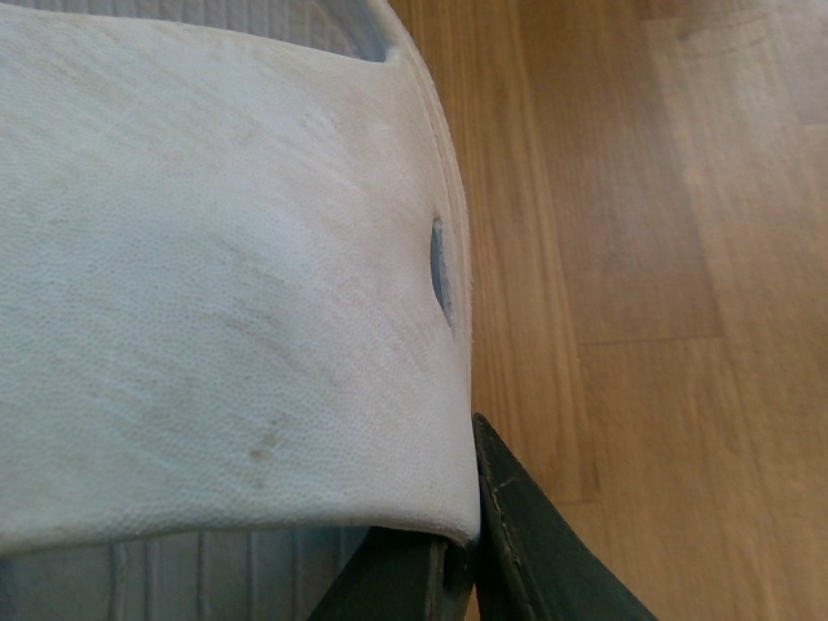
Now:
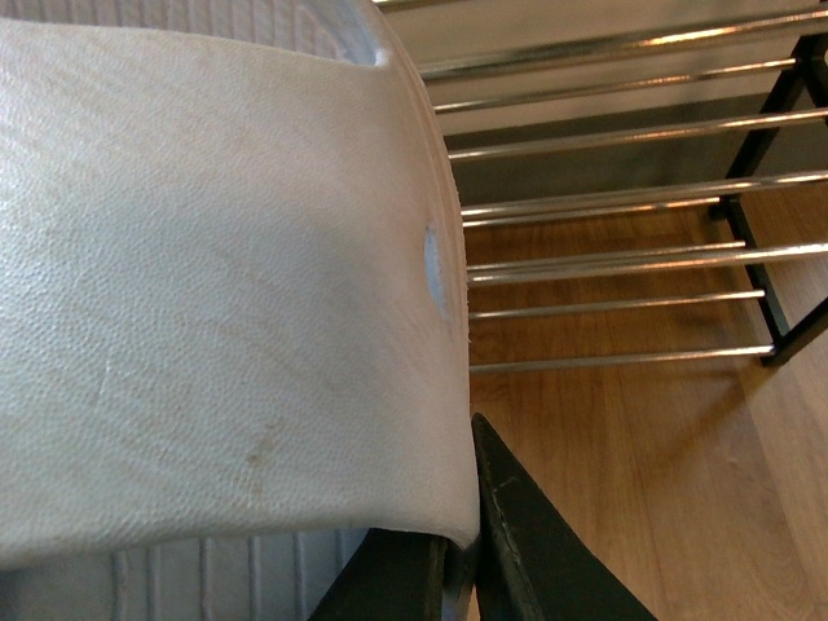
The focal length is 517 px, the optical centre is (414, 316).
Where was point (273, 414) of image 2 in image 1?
moved
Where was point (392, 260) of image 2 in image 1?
moved
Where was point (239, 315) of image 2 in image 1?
moved
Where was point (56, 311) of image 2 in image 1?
moved
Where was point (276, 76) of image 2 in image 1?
moved
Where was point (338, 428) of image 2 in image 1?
moved
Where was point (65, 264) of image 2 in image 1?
moved
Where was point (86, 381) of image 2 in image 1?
moved
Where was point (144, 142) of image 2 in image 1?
moved
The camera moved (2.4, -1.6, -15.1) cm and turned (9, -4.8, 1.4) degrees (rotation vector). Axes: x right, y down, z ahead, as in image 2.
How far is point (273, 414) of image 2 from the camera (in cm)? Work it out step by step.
Same point in image 1: it moved, so can't triangulate
Estimated depth ≈ 5.9 cm
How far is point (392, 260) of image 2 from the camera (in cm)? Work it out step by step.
Same point in image 1: it moved, so can't triangulate
Estimated depth ≈ 7.1 cm
